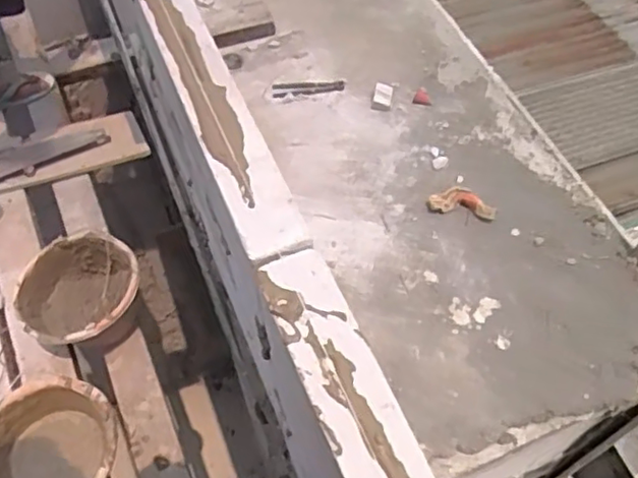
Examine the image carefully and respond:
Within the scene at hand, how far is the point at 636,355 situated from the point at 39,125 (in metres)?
1.696

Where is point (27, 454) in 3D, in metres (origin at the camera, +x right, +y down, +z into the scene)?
(-0.562, 0.415, 1.277)

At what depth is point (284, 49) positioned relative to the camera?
2.136 meters

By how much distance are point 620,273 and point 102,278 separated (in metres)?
1.265

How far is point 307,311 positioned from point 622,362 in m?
1.127

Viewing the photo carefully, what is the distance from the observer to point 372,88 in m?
2.008

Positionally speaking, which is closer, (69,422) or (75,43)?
(69,422)

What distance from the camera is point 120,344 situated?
1.477 meters

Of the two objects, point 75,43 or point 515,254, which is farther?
point 75,43

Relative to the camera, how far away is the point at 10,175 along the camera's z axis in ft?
5.534

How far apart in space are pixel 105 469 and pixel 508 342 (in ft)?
2.994

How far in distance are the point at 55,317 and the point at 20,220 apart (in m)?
0.377

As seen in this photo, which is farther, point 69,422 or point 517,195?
point 517,195

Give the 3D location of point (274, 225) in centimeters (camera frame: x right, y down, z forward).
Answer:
(-5.0, -1.6, 73.3)

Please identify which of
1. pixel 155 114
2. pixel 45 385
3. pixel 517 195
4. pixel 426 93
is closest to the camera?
pixel 45 385

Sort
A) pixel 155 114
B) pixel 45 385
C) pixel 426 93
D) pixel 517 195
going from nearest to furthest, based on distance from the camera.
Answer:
pixel 45 385
pixel 155 114
pixel 517 195
pixel 426 93

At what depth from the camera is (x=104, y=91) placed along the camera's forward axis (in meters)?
2.672

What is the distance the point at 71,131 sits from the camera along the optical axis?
1.798 metres

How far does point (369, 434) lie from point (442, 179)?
130.5 cm

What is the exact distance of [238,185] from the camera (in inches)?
29.93

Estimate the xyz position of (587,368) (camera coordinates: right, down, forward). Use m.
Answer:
(0.612, 0.295, 1.501)

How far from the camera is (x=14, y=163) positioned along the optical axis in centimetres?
168.7

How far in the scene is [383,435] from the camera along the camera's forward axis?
0.604m
